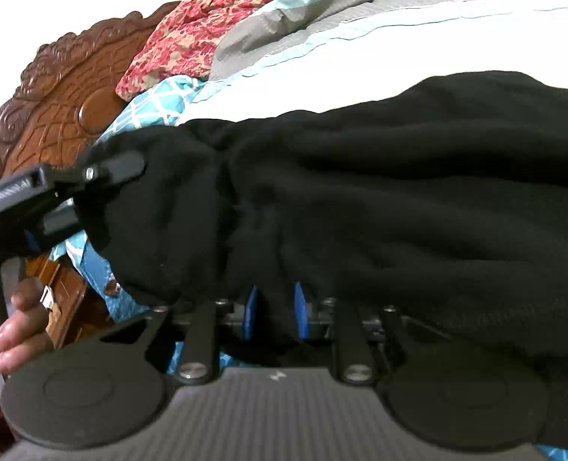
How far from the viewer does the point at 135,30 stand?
829 millimetres

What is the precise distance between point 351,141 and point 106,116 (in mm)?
993

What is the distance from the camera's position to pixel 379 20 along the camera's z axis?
333mm

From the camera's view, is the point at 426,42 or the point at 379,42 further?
the point at 379,42

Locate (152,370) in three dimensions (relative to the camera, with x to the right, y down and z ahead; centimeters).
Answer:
(-2.9, 3.2, 5.2)

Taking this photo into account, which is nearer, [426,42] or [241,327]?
[241,327]

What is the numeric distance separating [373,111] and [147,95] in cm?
85.2

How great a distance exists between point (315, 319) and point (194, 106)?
2.357ft

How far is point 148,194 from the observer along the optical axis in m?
0.150

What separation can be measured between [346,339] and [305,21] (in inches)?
28.22

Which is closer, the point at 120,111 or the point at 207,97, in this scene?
the point at 207,97

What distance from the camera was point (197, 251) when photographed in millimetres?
145

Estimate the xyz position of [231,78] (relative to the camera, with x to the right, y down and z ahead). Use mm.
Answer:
(-127, -372, 603)

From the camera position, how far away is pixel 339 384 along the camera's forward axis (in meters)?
0.053

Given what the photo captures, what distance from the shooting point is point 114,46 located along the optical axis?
0.773 meters

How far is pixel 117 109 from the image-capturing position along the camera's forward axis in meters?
0.813

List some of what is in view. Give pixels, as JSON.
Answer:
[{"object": "pants", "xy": [376, 193]}]

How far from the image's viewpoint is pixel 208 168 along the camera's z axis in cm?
15.8
